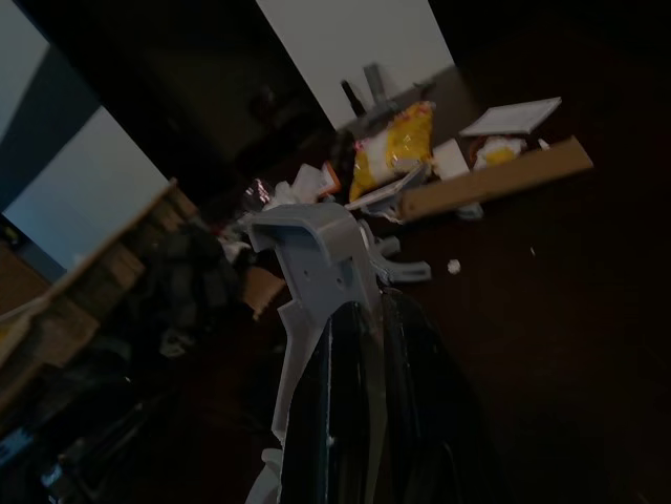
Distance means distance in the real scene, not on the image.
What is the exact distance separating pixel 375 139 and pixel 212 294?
0.251m

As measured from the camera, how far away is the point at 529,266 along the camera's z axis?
0.254 m

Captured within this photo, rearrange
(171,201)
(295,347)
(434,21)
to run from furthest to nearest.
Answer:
(434,21), (171,201), (295,347)

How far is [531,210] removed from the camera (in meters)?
0.297

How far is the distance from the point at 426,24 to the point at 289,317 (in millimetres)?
830

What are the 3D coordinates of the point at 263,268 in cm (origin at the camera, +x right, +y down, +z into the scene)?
(-8.1, 2.6, 48.2)

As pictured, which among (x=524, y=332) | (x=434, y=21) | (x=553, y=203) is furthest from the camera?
(x=434, y=21)

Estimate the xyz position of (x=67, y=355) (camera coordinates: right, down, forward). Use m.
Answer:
(-0.242, 0.100, 0.381)

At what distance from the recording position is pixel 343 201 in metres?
0.503

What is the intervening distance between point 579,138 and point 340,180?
10.63 inches

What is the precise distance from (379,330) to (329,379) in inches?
1.32

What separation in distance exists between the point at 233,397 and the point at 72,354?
0.579 feet

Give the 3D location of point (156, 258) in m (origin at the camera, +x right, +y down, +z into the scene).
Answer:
(-0.178, 0.014, 0.422)

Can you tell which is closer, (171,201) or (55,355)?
(55,355)

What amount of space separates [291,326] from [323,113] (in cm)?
96.1

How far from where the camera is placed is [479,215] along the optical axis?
326mm

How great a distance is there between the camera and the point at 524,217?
0.295 meters

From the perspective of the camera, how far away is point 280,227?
4.84 inches

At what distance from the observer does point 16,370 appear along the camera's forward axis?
0.360m

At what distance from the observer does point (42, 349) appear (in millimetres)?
369

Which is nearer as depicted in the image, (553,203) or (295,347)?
(295,347)

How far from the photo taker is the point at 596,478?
0.152m

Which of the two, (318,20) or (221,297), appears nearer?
(221,297)
